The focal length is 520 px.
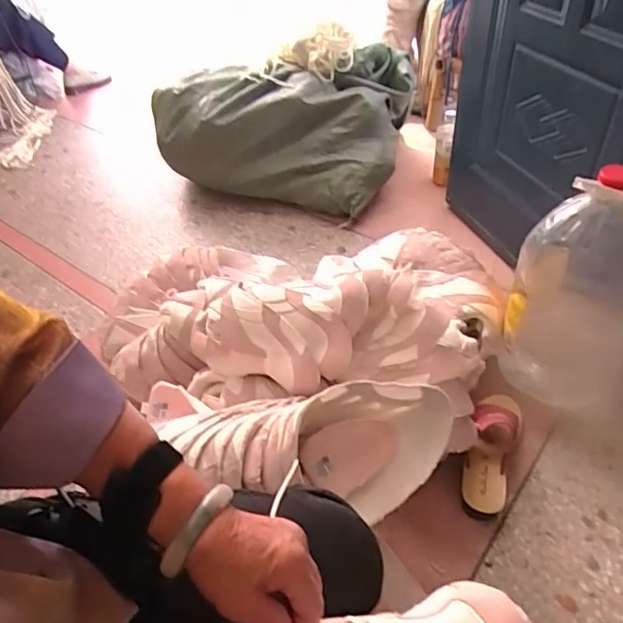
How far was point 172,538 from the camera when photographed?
13.13 inches

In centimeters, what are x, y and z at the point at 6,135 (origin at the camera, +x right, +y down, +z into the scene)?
(-105.4, -61.0, 179.8)

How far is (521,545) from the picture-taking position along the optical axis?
76.2 centimetres

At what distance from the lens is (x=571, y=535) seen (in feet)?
2.510

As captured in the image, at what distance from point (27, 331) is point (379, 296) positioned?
52.4cm

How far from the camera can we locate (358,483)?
2.084 ft

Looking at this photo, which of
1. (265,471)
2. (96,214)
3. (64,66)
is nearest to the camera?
(265,471)

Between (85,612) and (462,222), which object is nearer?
(85,612)

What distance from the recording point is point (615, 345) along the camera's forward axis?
86.6 centimetres

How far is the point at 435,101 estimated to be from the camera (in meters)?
1.674

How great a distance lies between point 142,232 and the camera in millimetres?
1434

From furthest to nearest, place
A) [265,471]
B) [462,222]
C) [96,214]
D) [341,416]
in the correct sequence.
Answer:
[96,214] > [462,222] > [341,416] > [265,471]

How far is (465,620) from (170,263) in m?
0.841

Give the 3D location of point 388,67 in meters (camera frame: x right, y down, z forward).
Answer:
(0.210, -0.661, 1.411)

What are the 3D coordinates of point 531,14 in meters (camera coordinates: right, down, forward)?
(0.392, -0.530, 0.927)

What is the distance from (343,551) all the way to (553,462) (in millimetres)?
505

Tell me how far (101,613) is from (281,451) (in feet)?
0.897

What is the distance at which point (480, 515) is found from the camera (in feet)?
2.589

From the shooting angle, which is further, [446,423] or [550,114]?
[550,114]

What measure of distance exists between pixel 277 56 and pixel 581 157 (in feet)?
2.616

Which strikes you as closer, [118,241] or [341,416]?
[341,416]

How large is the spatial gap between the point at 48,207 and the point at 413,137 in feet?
3.809

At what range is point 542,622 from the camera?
0.689 m
